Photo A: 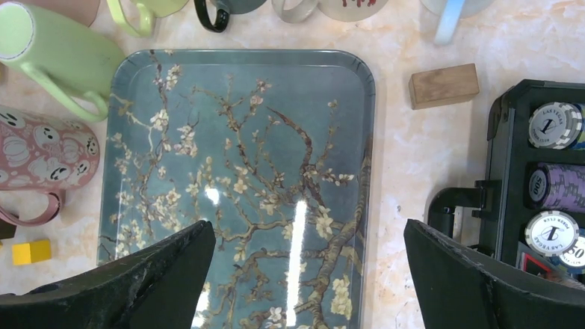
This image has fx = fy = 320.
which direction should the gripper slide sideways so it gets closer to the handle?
Left
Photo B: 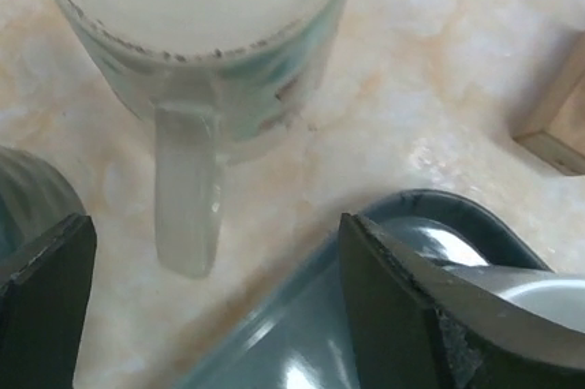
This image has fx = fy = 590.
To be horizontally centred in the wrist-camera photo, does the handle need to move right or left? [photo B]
Right
